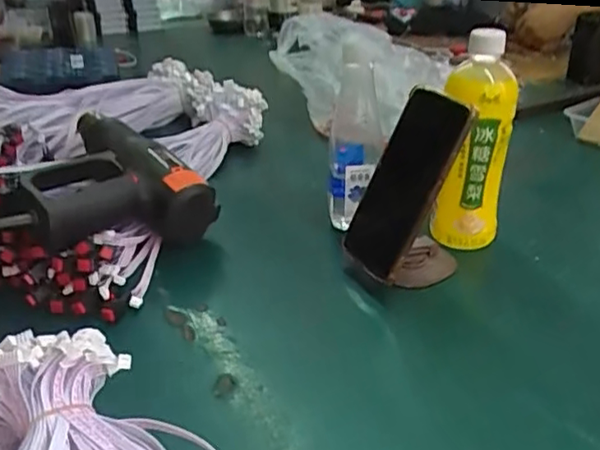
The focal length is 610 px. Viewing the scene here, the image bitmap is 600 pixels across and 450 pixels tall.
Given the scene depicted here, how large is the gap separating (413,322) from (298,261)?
5.47 inches

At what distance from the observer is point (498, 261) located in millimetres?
574

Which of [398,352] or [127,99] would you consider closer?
[398,352]

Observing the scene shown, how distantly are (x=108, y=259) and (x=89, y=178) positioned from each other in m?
0.12

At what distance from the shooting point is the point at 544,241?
0.60 meters

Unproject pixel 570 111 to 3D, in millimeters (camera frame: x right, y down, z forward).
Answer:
(364, -153, 814)

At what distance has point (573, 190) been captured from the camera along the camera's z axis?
2.294 ft

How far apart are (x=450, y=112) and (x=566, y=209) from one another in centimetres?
22.9

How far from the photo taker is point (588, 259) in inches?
22.92

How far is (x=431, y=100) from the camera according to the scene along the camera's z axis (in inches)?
20.39

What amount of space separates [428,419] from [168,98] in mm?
669

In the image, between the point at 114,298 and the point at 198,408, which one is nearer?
the point at 198,408

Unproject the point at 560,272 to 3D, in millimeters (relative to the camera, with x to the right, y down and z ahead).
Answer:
(241, 44, 561)

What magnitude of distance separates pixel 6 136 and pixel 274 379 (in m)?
0.46

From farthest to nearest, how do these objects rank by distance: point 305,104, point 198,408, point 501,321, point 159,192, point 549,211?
point 305,104 → point 549,211 → point 159,192 → point 501,321 → point 198,408

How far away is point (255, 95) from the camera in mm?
824

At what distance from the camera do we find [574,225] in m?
0.63

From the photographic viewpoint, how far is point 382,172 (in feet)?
1.78

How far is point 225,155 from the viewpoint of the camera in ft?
2.60

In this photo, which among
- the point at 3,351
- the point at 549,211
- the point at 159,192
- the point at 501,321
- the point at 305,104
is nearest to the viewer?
the point at 3,351

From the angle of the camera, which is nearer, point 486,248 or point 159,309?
point 159,309

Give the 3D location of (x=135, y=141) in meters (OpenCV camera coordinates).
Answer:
(-0.175, -0.089, 0.644)

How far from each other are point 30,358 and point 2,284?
22.7 cm
